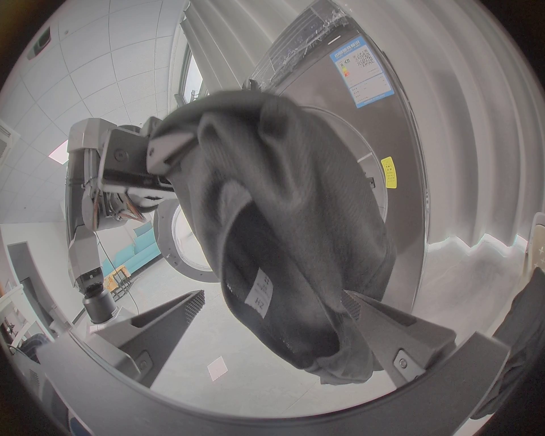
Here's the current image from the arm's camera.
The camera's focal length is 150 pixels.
(1) What distance is the spot at pixel column 161, row 178 from the camera at?
A: 10.9 centimetres
B: 21.2 centimetres
Solution: A
(2) Between the spot at pixel column 363, row 109 and the spot at pixel column 191, row 125, what's the distance?
A: 53.8 centimetres
B: 11.9 centimetres
C: 25.3 centimetres
D: 114.5 centimetres
Solution: C
(3) camera to the spot at pixel column 363, row 109 distance pls
A: 26.8 centimetres
B: 18.2 centimetres
Solution: B
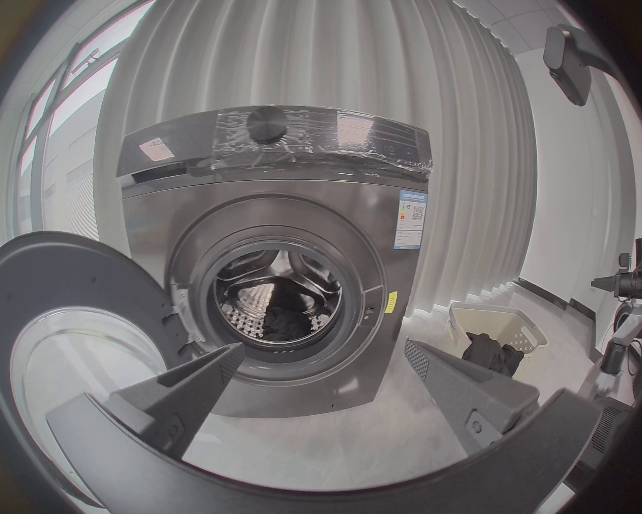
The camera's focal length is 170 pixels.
(4) What distance is the spot at pixel column 469, row 315 from the camera at?
A: 519.0 centimetres
B: 243.7 centimetres
C: 53.7 centimetres
D: 114.4 centimetres
Solution: C
(5) Between the spot at pixel column 469, row 315 and the spot at pixel column 414, row 114, what's the distance?
A: 95.8 centimetres
B: 44.3 centimetres
C: 207.1 centimetres
D: 447.7 centimetres
Solution: A
(6) camera to the spot at pixel column 161, row 249 distance pls
A: 2.6 centimetres
B: 23.9 centimetres
C: 11.4 centimetres
D: 5.5 centimetres
Solution: B
